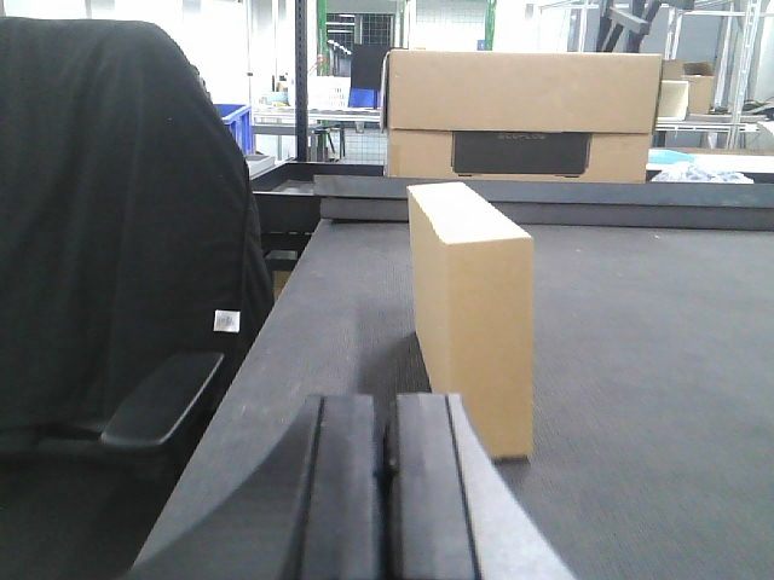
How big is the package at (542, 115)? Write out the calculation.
Actual size ≈ 46.5 cm
Edge pixels: (383, 113), (654, 118)
Size in pixels = sqrt((654 - 383)^2 + (118 - 113)^2) = 271 px
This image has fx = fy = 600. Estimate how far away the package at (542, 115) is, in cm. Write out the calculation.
Distance from the camera = focal length * actual size / size in pixels = 600 * 46.5 / 271 = 103.0 cm
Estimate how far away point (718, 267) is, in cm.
81.8
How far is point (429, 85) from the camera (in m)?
1.003
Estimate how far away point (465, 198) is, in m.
0.454
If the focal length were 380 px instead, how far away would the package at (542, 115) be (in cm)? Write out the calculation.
Distance from the camera = focal length * actual size / size in pixels = 380 * 46.5 / 271 = 65.2 cm
